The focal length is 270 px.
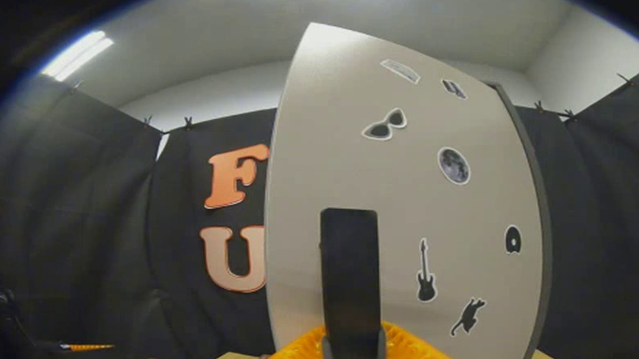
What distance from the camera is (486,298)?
0.427ft

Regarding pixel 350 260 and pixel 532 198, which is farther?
pixel 532 198

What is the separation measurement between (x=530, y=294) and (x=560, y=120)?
1.506 feet

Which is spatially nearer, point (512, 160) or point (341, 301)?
point (341, 301)

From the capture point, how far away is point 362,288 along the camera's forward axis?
0.112 metres

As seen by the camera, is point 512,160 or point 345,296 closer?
point 345,296

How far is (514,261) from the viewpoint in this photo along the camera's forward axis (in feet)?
0.467

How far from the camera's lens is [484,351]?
0.116 m

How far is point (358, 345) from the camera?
4.01 inches

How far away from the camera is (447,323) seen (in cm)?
12.1

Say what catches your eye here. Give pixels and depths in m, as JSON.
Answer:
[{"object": "black upright door handle", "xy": [350, 297], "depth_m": 0.110}]

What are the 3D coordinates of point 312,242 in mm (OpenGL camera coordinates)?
(-4, -34, -120)

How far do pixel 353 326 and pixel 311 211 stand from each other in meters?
0.068

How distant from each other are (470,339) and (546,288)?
8.5 centimetres

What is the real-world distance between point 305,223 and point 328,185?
26 mm

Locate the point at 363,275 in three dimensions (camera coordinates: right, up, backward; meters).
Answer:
(0.021, -0.053, -0.115)

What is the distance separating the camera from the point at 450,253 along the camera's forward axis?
0.451 ft

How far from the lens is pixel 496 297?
131 mm
